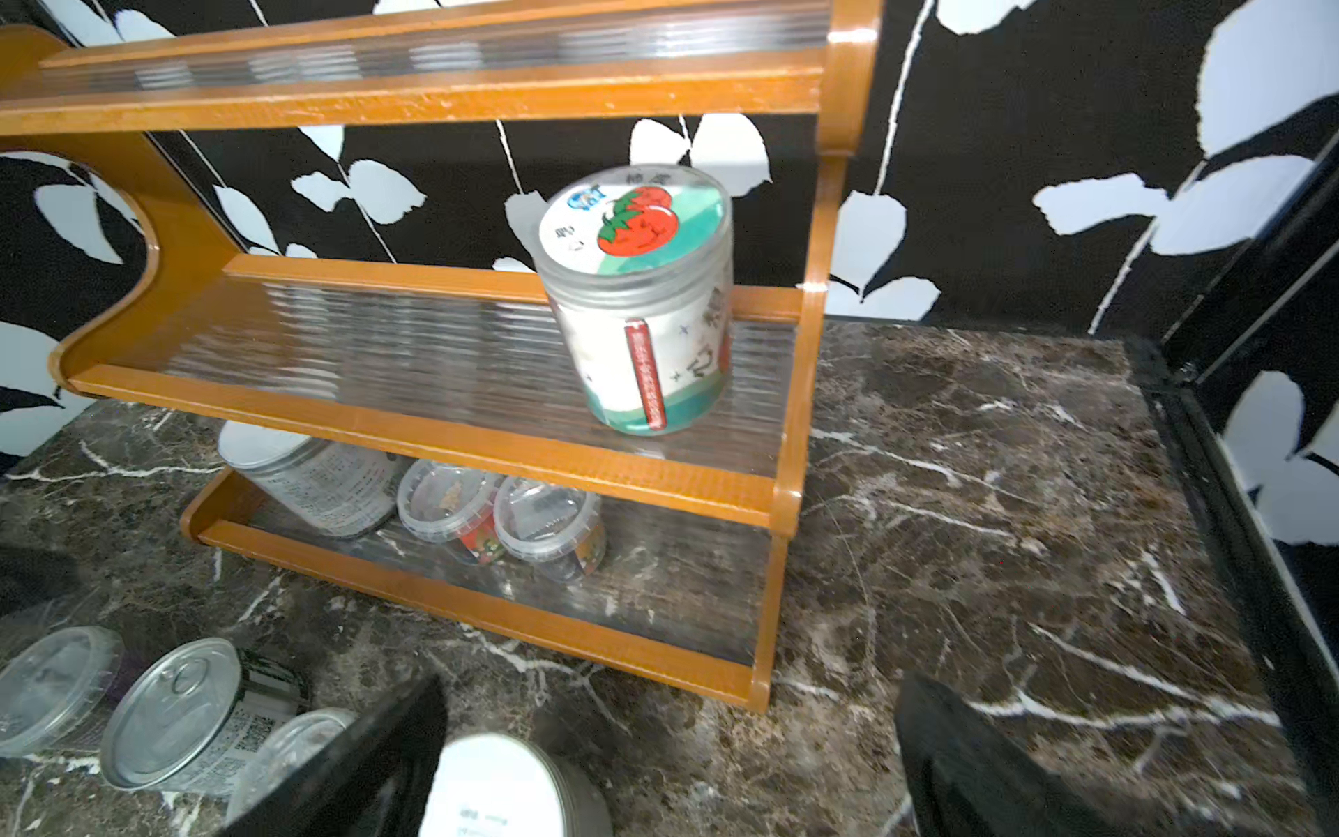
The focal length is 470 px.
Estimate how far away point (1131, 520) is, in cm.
33.3
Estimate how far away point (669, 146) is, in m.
0.452
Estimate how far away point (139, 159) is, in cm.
33.0
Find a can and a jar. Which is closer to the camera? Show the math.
Can: pixel (192, 722), depth ~ 27.3 cm
Jar: pixel (634, 254), depth ~ 17.6 cm
Comparison: 17.6 < 27.3
Closer to the camera: jar
